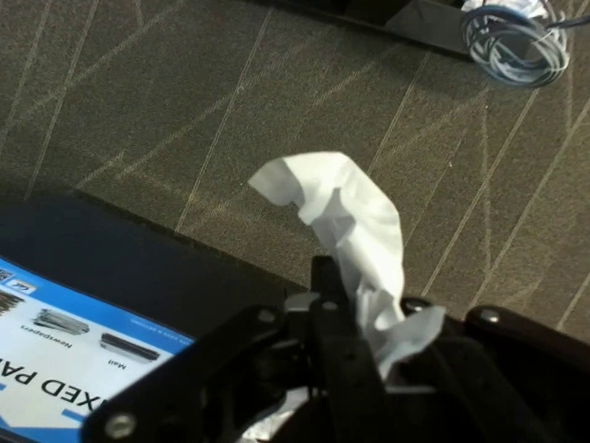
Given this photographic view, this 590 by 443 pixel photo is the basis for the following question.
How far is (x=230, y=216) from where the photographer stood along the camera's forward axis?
3.021 feet

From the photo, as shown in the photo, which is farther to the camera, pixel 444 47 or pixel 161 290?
pixel 444 47

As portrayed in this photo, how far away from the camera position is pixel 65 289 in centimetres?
48.4

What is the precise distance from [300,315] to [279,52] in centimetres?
82.1

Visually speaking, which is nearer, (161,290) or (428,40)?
(161,290)

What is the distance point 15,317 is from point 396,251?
39.3cm

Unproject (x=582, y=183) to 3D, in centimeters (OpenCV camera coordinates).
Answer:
(59.1, -7.9, 97.5)

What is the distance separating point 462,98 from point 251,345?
3.007ft

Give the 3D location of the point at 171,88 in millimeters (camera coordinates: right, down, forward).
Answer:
(-242, -260, 864)

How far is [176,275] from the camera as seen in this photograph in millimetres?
680

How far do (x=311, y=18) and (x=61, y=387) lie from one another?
30.02 inches

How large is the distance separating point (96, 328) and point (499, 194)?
2.715ft

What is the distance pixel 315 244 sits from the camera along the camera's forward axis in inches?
37.28

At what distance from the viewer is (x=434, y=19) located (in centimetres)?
84.9

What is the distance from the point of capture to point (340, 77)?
887mm

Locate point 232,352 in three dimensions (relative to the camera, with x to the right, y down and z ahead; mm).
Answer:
(-15, 31, 104)

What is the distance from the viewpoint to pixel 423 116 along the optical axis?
3.004 ft

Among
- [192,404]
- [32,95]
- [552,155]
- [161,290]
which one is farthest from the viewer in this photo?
[552,155]

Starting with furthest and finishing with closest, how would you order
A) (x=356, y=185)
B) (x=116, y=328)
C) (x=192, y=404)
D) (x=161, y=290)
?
(x=161, y=290) > (x=116, y=328) > (x=356, y=185) > (x=192, y=404)

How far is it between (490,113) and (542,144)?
0.421ft

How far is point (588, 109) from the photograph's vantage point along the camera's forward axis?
37.16 inches

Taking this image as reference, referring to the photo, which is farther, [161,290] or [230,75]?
[230,75]

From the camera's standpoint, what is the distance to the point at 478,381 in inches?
3.62
